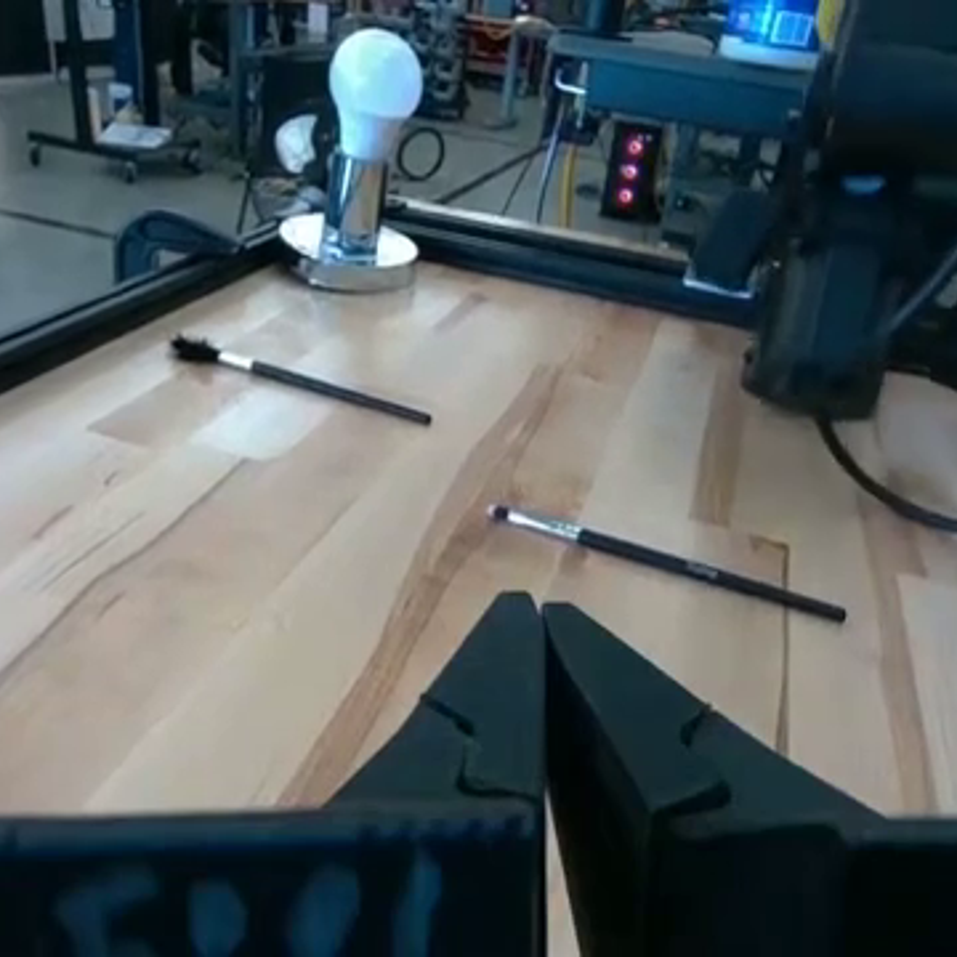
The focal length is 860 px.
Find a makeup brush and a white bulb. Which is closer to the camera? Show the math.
Makeup brush: pixel (192, 349), depth: about 45.6 cm
White bulb: pixel (376, 67), depth: about 52.7 cm
Depths: 45.6 < 52.7
Answer: makeup brush
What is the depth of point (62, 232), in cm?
319.3
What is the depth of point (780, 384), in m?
0.376
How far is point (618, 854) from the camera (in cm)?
7.1
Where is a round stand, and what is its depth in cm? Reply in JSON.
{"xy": [389, 275], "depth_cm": 58.0}
